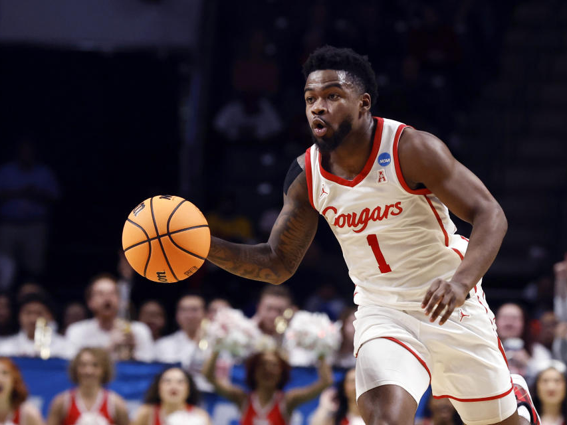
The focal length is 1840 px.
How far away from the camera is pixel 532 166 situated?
83.3ft

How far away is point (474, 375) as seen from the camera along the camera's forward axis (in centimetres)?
906

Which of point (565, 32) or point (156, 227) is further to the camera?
point (565, 32)

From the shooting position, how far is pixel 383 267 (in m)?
9.05

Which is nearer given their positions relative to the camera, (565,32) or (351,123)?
(351,123)

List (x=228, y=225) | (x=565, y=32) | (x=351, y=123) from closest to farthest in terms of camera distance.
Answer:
(x=351, y=123) < (x=228, y=225) < (x=565, y=32)

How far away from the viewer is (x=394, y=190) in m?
8.80

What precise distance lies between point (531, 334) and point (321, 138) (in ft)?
28.3

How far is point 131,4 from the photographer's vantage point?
81.0 feet

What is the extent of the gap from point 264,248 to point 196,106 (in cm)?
1466

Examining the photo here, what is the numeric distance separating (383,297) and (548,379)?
5.87 meters

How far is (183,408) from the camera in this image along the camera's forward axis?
49.6 ft

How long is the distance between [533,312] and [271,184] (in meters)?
4.98

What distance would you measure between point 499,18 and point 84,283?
25.6 ft

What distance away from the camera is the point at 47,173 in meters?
22.9

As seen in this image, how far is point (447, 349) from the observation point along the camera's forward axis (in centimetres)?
897

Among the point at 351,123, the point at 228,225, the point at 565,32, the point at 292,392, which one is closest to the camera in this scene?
the point at 351,123

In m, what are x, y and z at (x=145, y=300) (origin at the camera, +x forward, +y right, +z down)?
(21.18, -1.58, 1.01)

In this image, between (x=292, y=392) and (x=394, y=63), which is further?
(x=394, y=63)

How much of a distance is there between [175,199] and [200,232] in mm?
296

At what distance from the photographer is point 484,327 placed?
9.15 metres

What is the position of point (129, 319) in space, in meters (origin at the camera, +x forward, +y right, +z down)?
(18.80, -1.57, 1.09)

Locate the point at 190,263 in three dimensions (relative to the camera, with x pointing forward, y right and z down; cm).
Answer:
(913, -46, 26)
